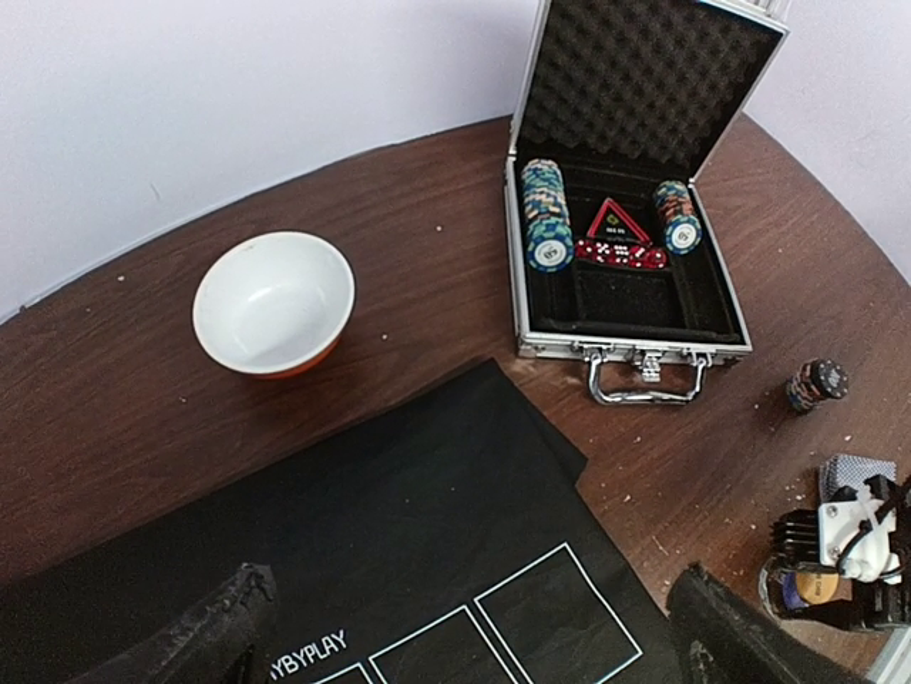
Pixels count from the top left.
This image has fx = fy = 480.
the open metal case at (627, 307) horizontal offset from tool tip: 12.9 centimetres right
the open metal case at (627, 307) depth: 39.5 centimetres
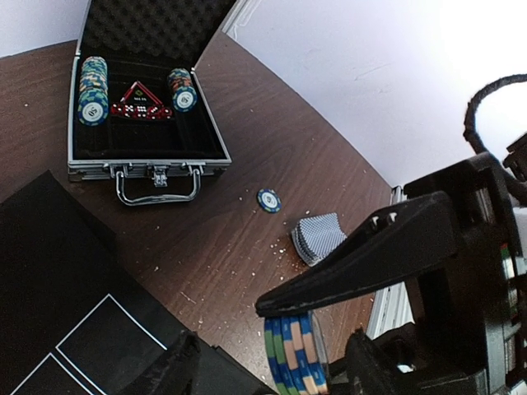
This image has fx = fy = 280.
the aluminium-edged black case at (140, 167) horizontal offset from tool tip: 15.0 centimetres left
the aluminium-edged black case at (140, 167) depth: 28.3 centimetres
